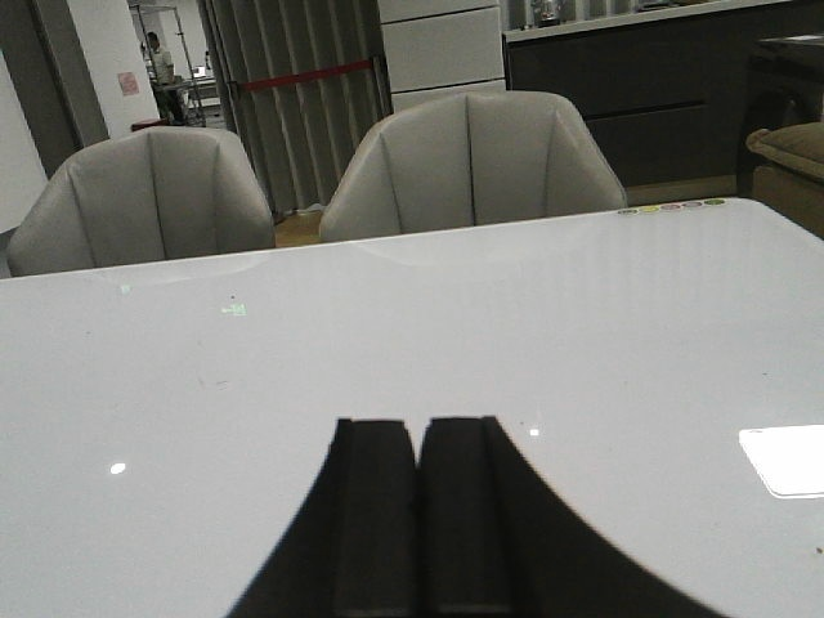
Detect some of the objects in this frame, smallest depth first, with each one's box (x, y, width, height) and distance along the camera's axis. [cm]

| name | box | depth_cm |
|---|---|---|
| beige upholstered chair | [321, 91, 305, 150] | 106.4 |
| beige upholstered chair | [8, 127, 266, 149] | 124.0 |
| brown sofa cushion | [747, 122, 77, 61] | 142.8 |
| beige upholstered chair | [747, 122, 77, 116] | 146.1 |

